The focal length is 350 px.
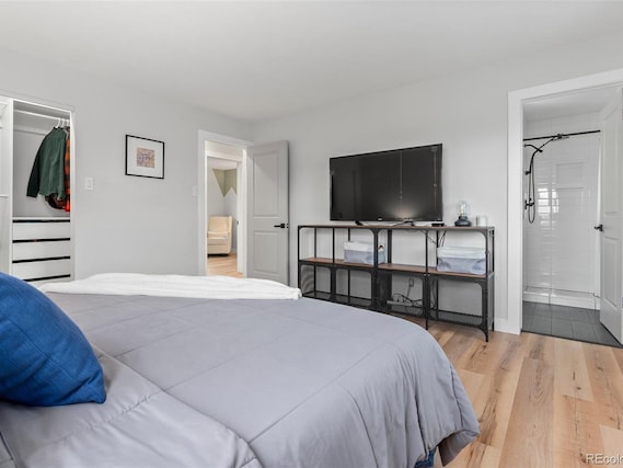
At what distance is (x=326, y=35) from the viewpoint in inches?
102

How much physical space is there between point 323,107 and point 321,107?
3 centimetres

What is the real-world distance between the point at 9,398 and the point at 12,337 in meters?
0.15

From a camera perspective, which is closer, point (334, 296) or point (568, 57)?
point (568, 57)

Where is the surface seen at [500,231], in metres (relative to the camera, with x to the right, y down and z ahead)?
(1.68, -0.02, 3.10)

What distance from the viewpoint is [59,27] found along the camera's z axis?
246 cm

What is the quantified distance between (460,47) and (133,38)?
8.38 feet

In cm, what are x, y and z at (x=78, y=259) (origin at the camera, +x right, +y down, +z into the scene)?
(-211, 23, 310)

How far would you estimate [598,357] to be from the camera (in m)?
2.48

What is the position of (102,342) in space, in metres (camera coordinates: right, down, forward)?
(-0.65, 0.34, 1.07)

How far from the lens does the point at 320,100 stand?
398cm

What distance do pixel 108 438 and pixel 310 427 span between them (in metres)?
0.38

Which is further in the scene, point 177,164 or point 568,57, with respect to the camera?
point 177,164

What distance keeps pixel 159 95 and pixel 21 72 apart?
3.92ft

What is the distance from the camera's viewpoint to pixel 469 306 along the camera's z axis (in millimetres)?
3296

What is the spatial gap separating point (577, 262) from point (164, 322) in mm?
4534

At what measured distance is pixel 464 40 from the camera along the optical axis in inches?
106

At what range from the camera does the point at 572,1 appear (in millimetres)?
2234

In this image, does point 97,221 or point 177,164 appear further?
point 177,164

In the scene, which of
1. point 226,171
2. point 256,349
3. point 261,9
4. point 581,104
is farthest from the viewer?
point 226,171

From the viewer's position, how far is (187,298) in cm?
167

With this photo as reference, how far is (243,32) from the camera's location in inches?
99.6

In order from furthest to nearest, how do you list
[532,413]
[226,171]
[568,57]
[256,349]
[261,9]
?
[226,171] → [568,57] → [261,9] → [532,413] → [256,349]
